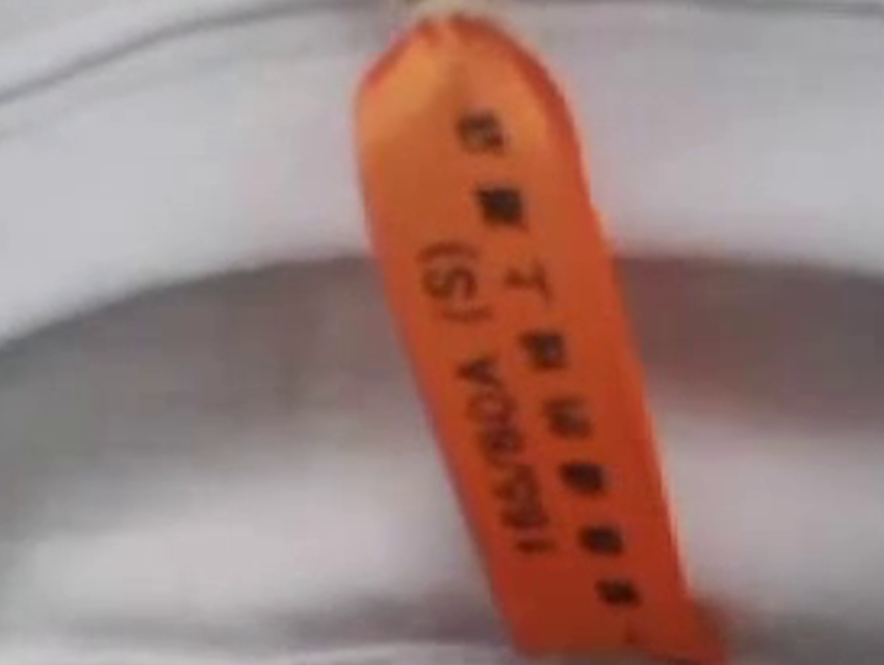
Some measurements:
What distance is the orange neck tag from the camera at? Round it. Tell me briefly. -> The camera sees the orange neck tag at a depth of 4 in.
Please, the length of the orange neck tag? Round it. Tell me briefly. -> The overall length of the orange neck tag works out to 2 in.
